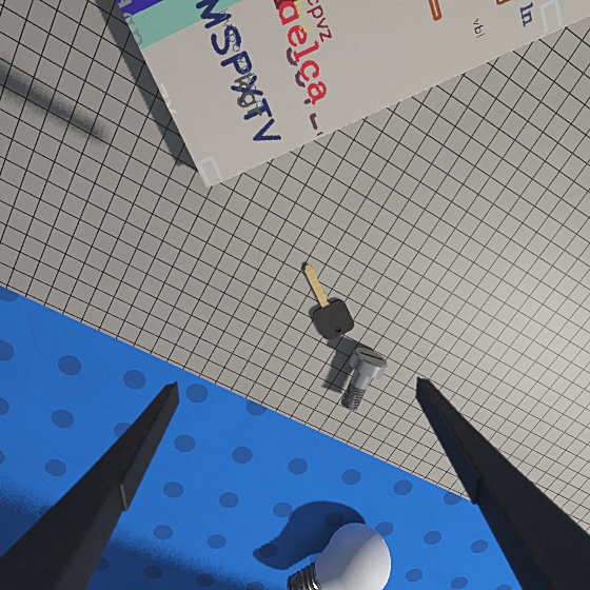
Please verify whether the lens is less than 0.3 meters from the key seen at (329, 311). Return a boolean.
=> true
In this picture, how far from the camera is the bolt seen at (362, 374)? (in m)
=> 0.237
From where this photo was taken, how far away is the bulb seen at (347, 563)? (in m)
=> 0.264
